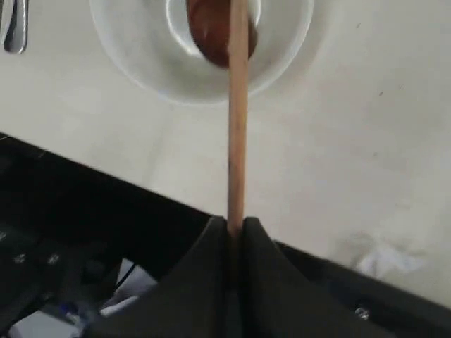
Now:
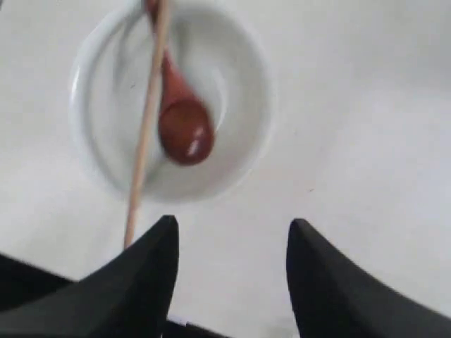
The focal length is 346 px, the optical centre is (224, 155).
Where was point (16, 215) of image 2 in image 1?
[78, 127]
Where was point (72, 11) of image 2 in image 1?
out of view
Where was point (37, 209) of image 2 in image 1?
[95, 121]
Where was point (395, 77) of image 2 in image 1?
out of view
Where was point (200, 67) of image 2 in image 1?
out of view
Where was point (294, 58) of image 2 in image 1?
out of view
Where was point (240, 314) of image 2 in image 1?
[298, 233]
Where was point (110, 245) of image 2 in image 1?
[163, 157]
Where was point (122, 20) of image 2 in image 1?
out of view
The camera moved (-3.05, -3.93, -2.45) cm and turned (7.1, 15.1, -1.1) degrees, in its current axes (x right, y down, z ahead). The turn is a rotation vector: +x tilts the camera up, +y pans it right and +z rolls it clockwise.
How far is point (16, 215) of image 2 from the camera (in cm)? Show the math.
Match in image 1: (78, 127)
Lens distortion: small
With the camera's turn undone = (78, 127) rotated by (-7.1, -15.1, 1.1) degrees = (-45, 165)
Disparity in x = -45 − 16 = -61 px
Pixels from centre = -45 − 224 = -269 px
Depth = (focal length × move right − pixels from centre × move ahead) ÷ disparity = (346 × (-3.05) − (-269) × (-2.45)) ÷ (-61) = (-1055.3 − 659.05) ÷ (-61) = -1714.35 ÷ (-61) = 28.1 cm
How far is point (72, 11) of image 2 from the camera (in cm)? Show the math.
Match in image 1: out of view, so can't triangulate
Depth by eye ≈ 25.1 cm
